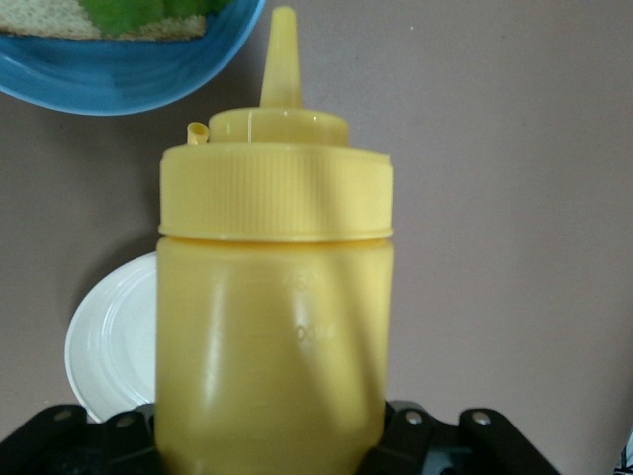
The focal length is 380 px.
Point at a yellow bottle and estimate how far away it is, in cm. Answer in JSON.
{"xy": [275, 254], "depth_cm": 7.6}
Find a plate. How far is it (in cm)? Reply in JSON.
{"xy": [97, 76], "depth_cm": 21.9}
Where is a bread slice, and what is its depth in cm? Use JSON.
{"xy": [51, 19], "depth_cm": 19.7}
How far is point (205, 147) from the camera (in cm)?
7.9
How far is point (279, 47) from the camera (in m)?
0.223
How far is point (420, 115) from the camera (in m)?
0.266
